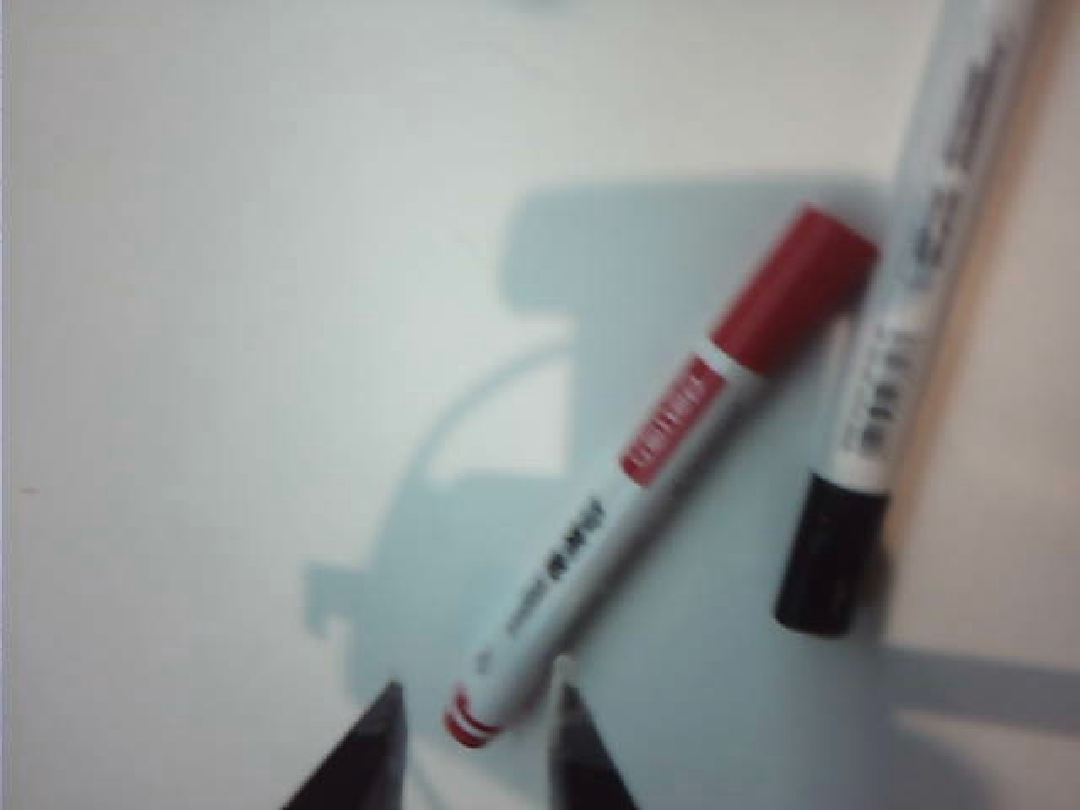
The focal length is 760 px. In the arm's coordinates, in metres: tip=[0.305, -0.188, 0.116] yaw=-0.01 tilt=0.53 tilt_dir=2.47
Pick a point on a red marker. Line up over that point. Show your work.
Red marker: pixel (667, 464)
Spot straight below the gripper: (659, 529)
Offset right in the image ≈ 0.002 m
Offset up in the image ≈ 0.015 m
Image right, in the arm's axes = (cos(yaw), sin(yaw)) = (cos(-0.01), sin(-0.01)) = (1.000, -0.010)
Image up, in the arm's axes = (-sin(yaw), cos(yaw)) = (0.010, 1.000)
Move = offset right × image right + offset up × image up = 0.002 × (1.000, -0.010) + 0.015 × (0.010, 1.000) = (0.002, 0.015) m
Goal = tip + move = (0.305, -0.188) + (0.002, 0.015) = (0.307, -0.173) m
Distance to move = √(0.002² + 0.015²) = 0.015 m
Lined up to begin with (within 0.02 m)? 0.015 < 0.02, so yes
